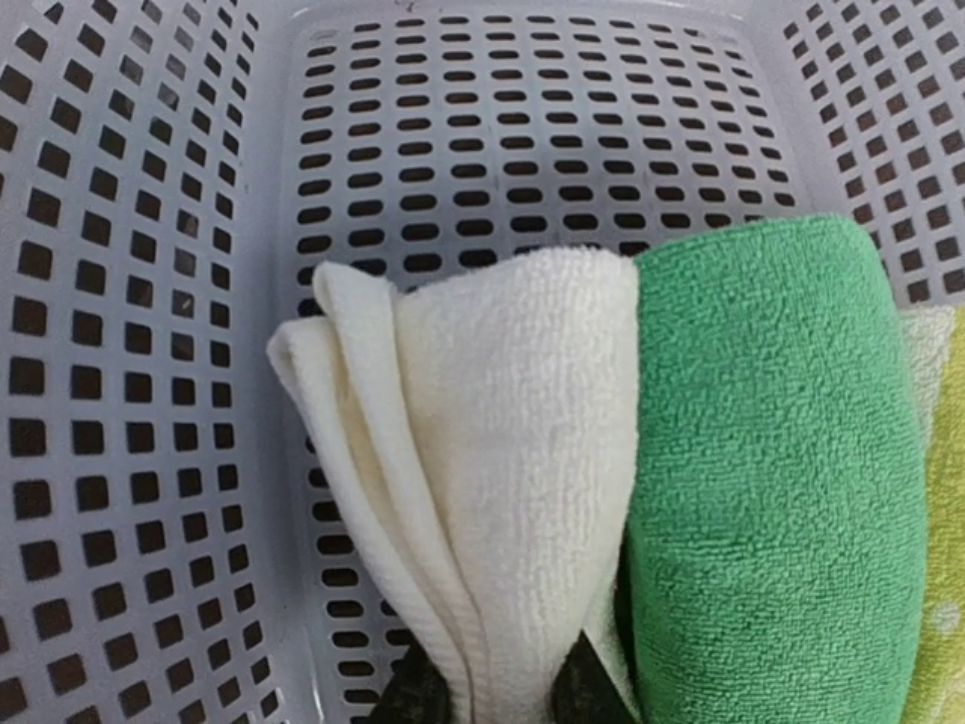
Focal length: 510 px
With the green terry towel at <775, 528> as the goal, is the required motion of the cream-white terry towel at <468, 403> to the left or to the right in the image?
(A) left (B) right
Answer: B
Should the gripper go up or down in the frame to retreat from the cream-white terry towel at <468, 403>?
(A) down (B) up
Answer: A
